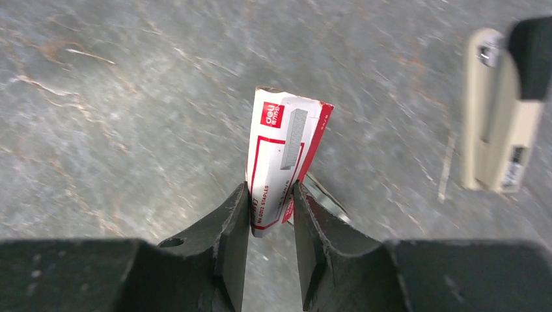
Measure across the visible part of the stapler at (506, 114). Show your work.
Real size ≈ 13.4 cm
Edges: (505, 192), (508, 36)
Apparent size = √((508 − 505)² + (192 − 36)²) = 156 px
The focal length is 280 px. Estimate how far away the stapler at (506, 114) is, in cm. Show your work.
Distance from the camera = focal length × real size / apparent size = 280 × 13.4 / 156 = 24.1 cm
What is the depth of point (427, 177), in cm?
27.2
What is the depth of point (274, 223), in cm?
15.0
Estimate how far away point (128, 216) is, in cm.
22.9
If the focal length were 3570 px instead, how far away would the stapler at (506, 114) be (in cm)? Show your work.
Distance from the camera = focal length × real size / apparent size = 3570 × 13.4 / 156 = 306.7 cm
